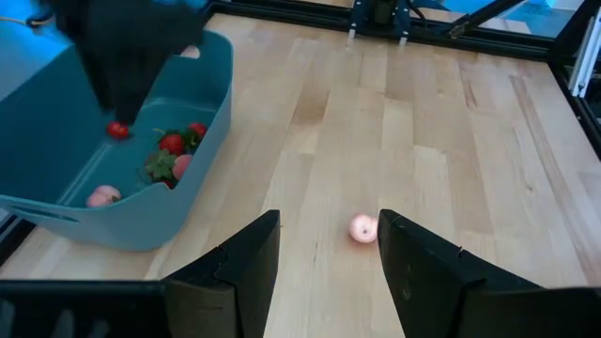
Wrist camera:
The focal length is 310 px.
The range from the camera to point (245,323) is 6.8 centimetres.
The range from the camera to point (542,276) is 33.7 centimetres.
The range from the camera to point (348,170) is 41.6 centimetres.
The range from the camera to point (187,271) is 6.4 centimetres.
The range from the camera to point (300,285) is 31.7 centimetres.
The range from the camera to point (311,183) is 39.9 centimetres.
